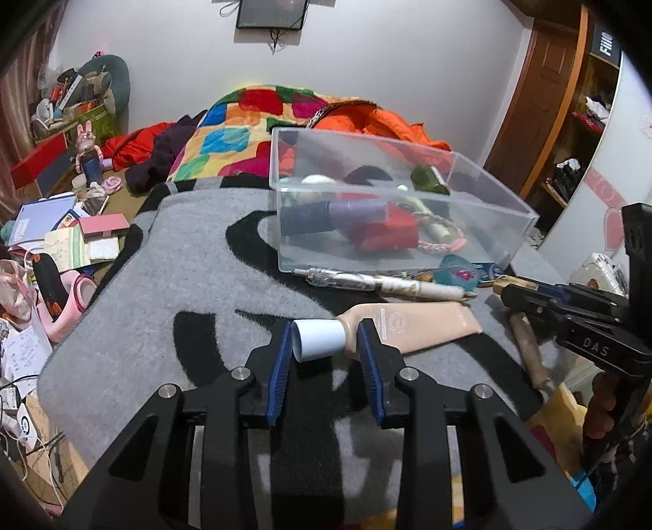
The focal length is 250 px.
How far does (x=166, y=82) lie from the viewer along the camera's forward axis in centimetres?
106.2

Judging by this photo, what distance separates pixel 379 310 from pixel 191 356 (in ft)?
0.368

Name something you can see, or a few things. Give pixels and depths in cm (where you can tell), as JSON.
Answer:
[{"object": "beige tube", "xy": [412, 328], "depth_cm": 14.1}, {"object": "grey blanket", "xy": [183, 285], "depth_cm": 16.0}, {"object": "clear box", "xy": [481, 228]}, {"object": "white pen", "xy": [383, 281], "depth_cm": 17.6}, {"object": "wooden door", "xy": [537, 102]}]

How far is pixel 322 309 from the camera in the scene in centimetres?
16.4

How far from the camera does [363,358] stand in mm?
94

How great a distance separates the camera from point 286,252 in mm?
174

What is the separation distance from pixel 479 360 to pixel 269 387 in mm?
147

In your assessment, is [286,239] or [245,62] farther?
[245,62]

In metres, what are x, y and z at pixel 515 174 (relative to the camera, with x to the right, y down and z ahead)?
(1.659, -0.779, 1.628)

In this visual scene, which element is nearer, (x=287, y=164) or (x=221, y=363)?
(x=221, y=363)

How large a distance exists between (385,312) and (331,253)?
0.204 feet

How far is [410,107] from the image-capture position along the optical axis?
1603mm

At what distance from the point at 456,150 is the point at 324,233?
2421mm

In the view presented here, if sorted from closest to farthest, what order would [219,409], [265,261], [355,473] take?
[219,409]
[355,473]
[265,261]

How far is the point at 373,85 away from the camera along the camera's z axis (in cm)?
144.6

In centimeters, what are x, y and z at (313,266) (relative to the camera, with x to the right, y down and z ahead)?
(-0.9, 0.2, 18.7)

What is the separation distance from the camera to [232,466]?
0.130ft

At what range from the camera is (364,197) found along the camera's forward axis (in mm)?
150
